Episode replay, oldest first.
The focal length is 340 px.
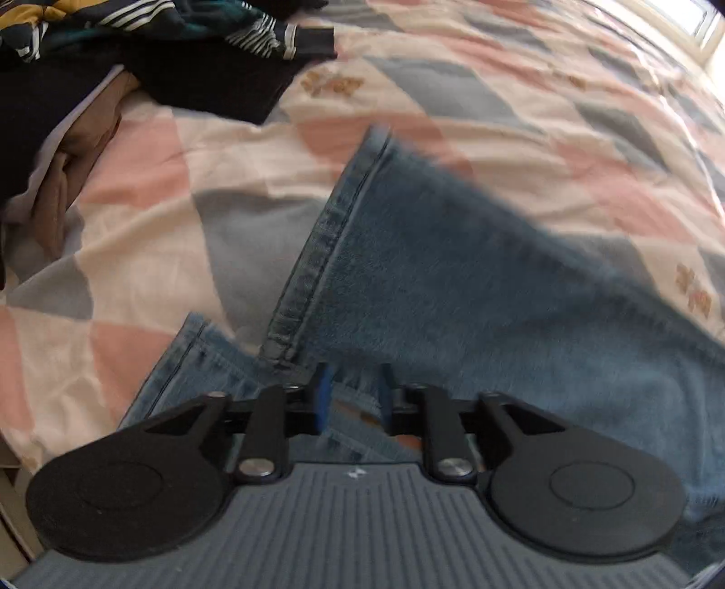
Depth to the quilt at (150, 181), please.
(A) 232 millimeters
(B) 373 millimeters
A

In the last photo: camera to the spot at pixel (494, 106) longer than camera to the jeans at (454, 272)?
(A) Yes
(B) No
A

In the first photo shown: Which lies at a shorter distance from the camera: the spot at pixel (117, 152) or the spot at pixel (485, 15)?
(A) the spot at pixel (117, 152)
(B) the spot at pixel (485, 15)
A

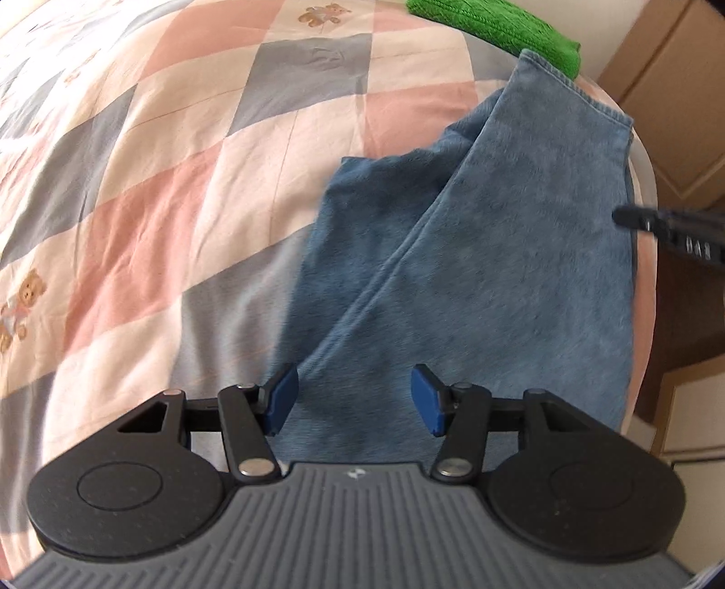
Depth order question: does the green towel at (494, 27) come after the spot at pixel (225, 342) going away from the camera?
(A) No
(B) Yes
B

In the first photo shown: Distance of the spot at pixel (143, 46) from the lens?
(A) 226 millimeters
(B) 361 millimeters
A

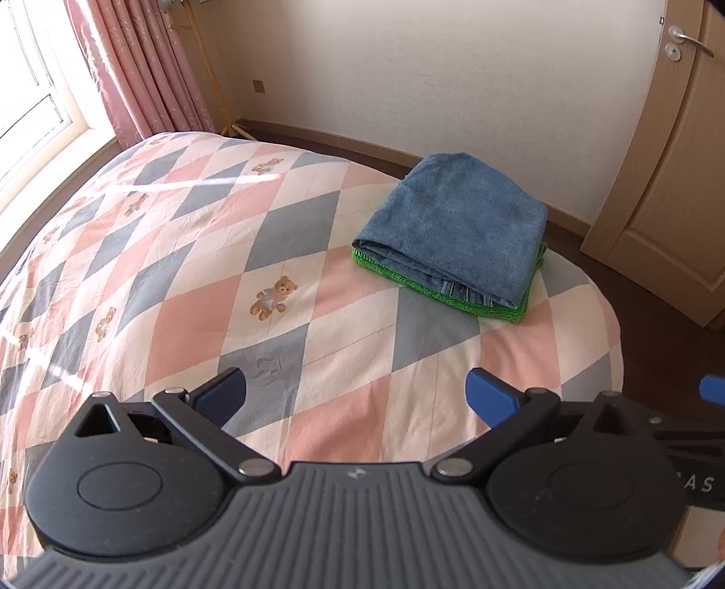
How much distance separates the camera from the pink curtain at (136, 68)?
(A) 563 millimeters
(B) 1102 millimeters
B

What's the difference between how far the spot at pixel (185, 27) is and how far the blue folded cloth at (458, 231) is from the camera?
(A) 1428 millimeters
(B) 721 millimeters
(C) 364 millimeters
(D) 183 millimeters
B

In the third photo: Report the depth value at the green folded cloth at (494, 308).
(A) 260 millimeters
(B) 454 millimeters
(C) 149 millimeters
B

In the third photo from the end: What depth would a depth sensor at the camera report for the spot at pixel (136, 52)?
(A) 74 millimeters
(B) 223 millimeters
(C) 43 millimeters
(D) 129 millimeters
B

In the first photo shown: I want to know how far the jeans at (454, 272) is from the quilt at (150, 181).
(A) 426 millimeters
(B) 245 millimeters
B

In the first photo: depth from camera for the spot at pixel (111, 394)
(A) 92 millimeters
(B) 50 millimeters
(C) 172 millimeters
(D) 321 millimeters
C

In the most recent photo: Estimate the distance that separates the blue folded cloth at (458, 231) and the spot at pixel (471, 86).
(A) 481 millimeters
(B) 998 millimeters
B

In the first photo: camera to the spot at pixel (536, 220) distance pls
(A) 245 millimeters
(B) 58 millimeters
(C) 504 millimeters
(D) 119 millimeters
A

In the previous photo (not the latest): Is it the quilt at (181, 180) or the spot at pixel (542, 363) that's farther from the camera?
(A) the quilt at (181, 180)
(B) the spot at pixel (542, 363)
A

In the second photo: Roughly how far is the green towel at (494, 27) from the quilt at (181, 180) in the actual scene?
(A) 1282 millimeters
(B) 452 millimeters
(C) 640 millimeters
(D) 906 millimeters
B

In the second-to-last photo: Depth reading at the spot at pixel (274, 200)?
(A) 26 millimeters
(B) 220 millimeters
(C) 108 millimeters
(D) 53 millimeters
B

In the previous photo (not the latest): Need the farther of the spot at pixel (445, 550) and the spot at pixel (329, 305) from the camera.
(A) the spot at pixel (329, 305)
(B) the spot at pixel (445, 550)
A

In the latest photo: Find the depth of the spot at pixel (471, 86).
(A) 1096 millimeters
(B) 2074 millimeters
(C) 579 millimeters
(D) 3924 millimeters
A

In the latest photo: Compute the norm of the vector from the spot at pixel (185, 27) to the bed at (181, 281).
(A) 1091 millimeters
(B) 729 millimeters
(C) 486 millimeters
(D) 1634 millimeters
D

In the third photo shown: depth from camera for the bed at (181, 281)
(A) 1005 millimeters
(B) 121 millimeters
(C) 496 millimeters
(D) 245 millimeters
C

